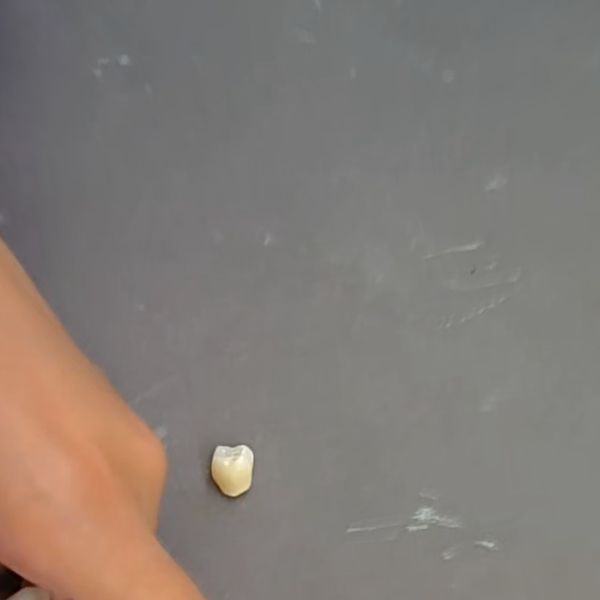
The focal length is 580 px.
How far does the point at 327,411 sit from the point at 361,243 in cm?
5.4

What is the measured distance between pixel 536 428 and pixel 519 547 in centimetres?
3.3

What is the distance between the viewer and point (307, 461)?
148 mm

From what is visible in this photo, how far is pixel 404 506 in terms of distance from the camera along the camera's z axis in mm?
139

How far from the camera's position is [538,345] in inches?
6.41

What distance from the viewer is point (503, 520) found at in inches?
5.31

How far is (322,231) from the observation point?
0.185 meters

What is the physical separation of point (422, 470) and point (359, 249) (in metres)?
0.070

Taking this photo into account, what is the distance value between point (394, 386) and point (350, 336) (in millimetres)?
20

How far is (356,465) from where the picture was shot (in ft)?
0.480

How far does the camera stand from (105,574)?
0.091 metres

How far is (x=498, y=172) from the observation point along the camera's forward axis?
0.641 ft

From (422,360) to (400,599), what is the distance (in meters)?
0.065

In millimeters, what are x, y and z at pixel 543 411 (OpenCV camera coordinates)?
(65, 30, 153)

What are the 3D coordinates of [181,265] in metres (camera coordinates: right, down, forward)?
(-0.036, -0.009, 0.182)

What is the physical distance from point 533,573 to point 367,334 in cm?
7.6

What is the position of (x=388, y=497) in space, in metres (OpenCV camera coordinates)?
(0.023, 0.050, 0.141)

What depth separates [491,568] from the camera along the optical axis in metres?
0.128
